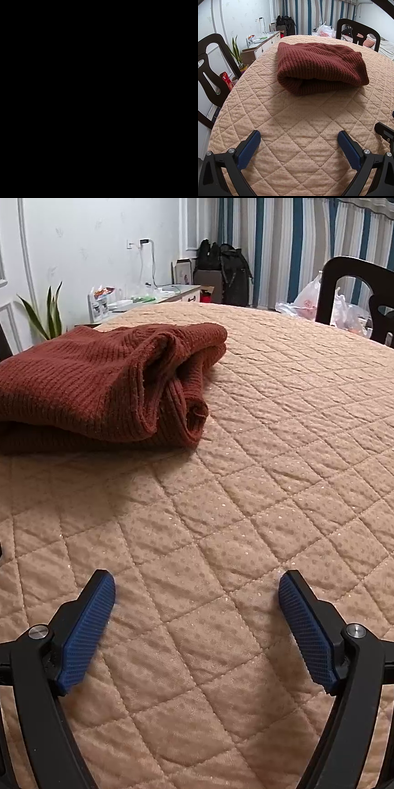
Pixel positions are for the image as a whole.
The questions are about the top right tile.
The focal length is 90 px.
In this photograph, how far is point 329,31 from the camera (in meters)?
1.128

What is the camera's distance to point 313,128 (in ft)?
0.374

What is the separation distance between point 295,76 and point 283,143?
84 mm

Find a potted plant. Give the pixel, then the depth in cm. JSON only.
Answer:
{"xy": [238, 54], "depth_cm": 115.9}

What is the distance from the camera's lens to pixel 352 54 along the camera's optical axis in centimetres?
13.6

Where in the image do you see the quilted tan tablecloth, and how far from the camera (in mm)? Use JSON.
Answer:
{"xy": [300, 128], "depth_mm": 115}

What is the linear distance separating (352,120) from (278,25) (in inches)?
155.08

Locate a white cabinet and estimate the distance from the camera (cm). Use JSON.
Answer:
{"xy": [263, 43], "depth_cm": 153.6}

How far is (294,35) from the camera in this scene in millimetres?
457

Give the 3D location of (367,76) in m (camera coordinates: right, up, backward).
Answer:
(0.120, 0.039, -0.122)

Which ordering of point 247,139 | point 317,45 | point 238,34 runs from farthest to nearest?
point 238,34 > point 317,45 > point 247,139

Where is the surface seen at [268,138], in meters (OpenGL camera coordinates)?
(-0.034, -0.050, -0.105)

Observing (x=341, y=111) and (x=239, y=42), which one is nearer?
(x=341, y=111)

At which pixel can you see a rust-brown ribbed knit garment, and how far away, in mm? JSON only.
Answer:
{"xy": [319, 66], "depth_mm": 111}

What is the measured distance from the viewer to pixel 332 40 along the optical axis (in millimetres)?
403

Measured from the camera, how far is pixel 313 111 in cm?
13.0

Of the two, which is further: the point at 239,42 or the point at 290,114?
the point at 239,42

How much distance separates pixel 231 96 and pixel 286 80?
0.121 meters

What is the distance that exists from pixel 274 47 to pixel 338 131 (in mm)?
343

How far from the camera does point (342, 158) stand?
0.085 meters

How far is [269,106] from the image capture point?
136 millimetres
